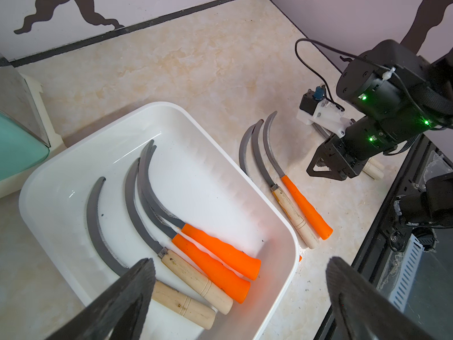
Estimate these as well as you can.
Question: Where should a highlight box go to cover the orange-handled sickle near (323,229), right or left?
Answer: right

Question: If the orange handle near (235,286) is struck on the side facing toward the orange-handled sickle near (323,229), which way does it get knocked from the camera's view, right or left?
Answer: left

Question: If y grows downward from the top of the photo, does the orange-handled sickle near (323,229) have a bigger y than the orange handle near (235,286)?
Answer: no

